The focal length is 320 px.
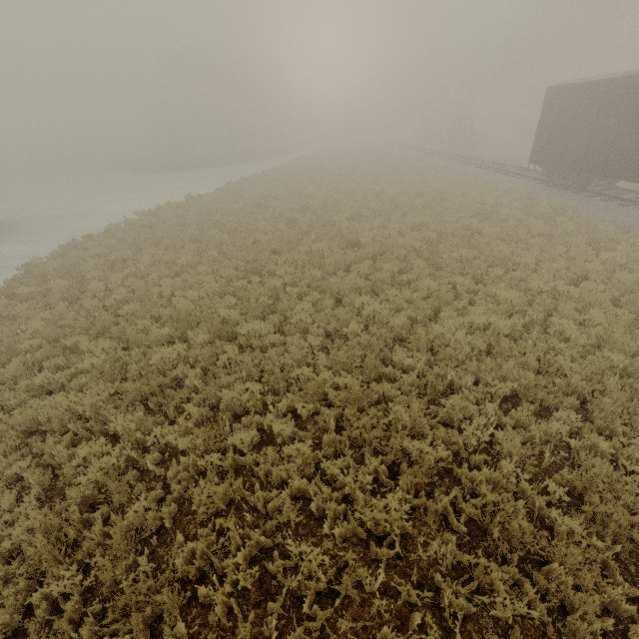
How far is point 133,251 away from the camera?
15188 millimetres

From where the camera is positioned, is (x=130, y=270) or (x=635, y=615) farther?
(x=130, y=270)

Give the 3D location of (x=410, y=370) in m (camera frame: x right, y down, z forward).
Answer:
(2.03, 1.14, 7.09)

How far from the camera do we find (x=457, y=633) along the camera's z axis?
3.31 metres

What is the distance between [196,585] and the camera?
381 cm

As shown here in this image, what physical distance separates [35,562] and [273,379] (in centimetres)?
422

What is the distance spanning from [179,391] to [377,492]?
4.45 m

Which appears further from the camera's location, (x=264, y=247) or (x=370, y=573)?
(x=264, y=247)

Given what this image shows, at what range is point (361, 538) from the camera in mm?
4379

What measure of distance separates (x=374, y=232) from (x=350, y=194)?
9.80m

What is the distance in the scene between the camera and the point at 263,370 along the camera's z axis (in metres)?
7.52

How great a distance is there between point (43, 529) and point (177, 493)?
5.85 feet

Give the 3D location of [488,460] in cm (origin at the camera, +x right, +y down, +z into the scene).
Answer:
(276, 230, 521)

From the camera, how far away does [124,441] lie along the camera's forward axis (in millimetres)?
5973

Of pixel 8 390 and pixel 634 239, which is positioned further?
pixel 634 239

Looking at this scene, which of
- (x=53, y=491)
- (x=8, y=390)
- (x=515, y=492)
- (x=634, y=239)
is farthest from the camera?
(x=634, y=239)

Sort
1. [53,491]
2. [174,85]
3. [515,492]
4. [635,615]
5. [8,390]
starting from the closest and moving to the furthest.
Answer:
[635,615] → [515,492] → [53,491] → [8,390] → [174,85]

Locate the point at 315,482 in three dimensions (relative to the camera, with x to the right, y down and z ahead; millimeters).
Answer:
(-68, 2481, 4855)

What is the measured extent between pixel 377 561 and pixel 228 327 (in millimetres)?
6070

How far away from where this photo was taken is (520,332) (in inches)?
316

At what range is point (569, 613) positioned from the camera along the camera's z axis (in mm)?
3592

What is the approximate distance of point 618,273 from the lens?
9.50 metres

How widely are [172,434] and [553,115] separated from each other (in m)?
22.5
